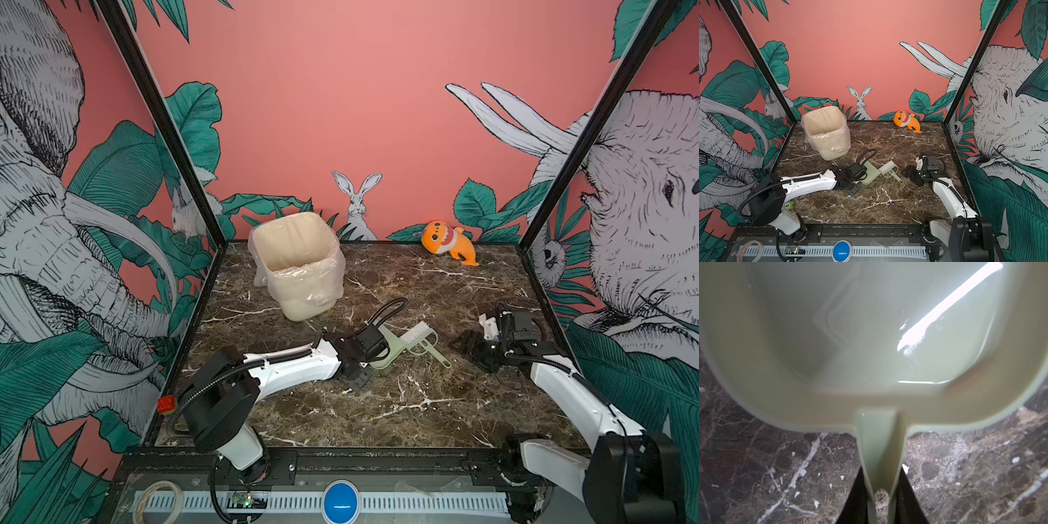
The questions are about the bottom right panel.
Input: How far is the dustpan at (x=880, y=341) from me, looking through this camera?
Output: Approximately 11 cm
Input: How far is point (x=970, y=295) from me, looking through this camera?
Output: Approximately 8 cm
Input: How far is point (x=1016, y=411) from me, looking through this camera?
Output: Approximately 11 cm
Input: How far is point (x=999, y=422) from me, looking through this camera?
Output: Approximately 11 cm
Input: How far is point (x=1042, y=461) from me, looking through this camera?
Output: Approximately 11 cm
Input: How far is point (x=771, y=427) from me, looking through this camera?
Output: Approximately 15 cm
